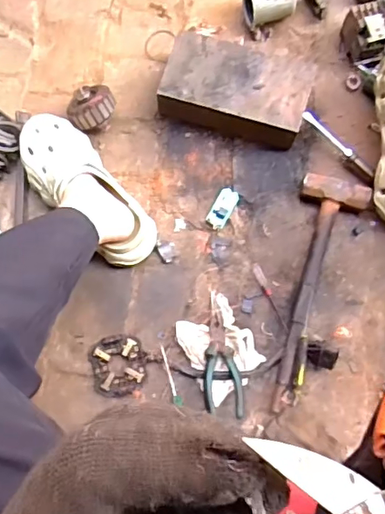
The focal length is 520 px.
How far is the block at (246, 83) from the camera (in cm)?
80.1
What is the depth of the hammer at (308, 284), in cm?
75.7
